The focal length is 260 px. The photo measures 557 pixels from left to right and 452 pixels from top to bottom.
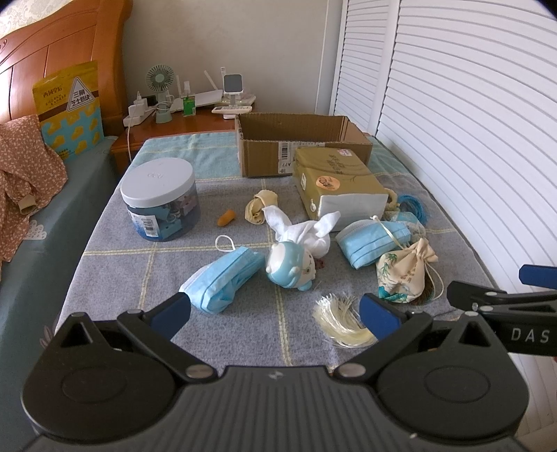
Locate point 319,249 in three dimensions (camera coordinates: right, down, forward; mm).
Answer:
(47, 17, 280)

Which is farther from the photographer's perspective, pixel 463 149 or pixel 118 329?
pixel 463 149

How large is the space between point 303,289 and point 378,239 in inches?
4.12

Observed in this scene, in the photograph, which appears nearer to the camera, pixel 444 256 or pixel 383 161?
pixel 444 256

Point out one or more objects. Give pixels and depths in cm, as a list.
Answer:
- blue plush doll (290, 266): 24.2 cm
- pale tassel (339, 321): 22.9 cm
- white-lidded jar (160, 198): 27.1 cm
- cream scrap (259, 206): 32.8 cm
- tissue pack (339, 187): 30.7 cm
- cream drawstring pouch (403, 273): 24.4 cm

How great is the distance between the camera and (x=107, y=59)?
61.0 centimetres

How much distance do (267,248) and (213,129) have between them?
1.838ft

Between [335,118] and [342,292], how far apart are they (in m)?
0.384

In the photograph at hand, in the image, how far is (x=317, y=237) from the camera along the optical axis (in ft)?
0.947

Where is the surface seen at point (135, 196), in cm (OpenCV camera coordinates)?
(-16.4, -4.4, 26.9)

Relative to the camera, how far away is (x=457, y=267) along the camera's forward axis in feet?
0.959

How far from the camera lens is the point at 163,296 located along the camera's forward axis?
0.834ft

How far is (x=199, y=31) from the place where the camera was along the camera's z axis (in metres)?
0.761

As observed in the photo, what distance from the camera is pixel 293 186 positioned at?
40.7 cm

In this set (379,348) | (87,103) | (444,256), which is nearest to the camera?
(379,348)

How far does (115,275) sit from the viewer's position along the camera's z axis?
0.268m

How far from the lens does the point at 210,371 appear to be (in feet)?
0.198

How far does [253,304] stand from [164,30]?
3.564ft
